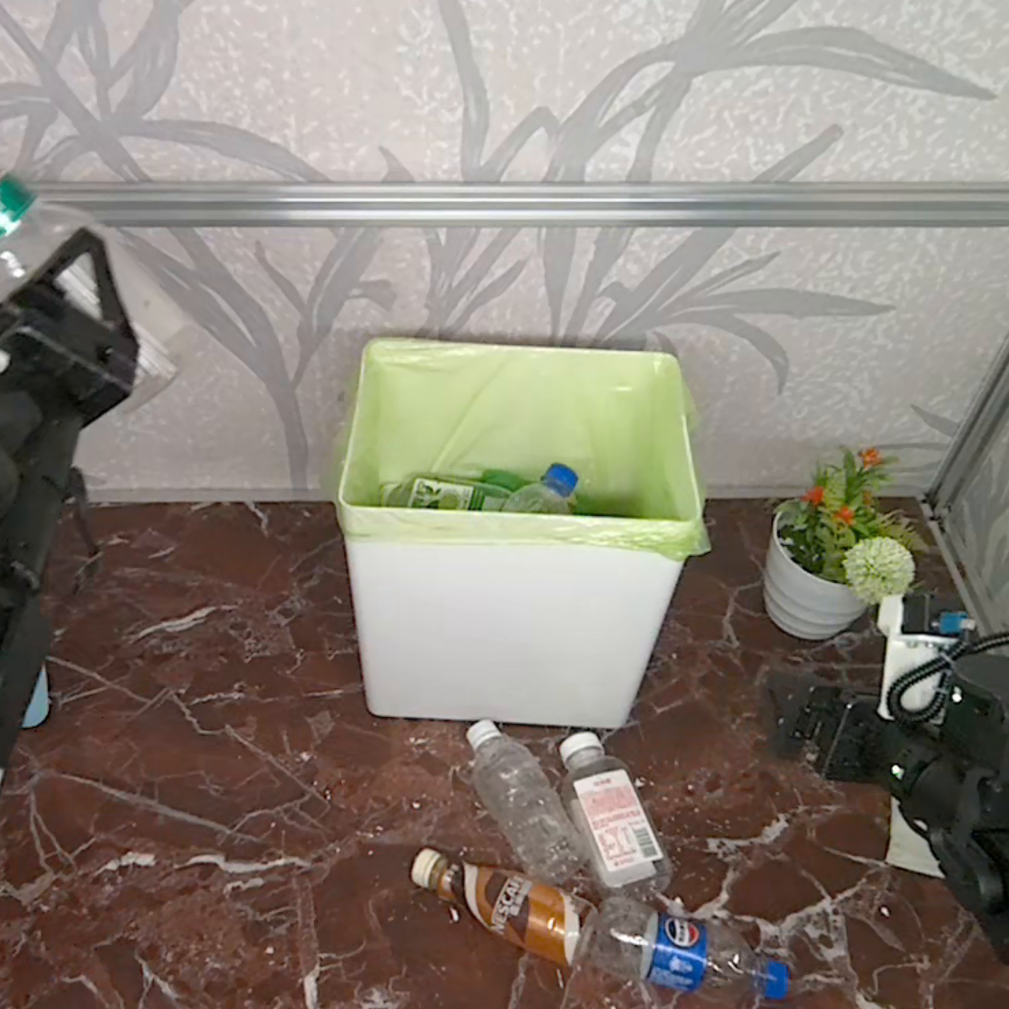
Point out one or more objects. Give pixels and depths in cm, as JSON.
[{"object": "pepsi bottle blue cap", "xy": [654, 948], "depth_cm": 82.9}, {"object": "clear bottle white cap", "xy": [535, 821], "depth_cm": 95.9}]
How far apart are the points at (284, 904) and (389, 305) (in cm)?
62.1
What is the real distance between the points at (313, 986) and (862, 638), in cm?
68.7
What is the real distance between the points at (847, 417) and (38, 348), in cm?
100.7
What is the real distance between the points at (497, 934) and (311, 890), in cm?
17.8
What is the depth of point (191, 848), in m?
0.945
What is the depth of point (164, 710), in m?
1.053
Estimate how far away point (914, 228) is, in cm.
102.1
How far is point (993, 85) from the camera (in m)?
0.913
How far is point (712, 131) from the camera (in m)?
0.947
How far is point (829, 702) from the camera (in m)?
0.728
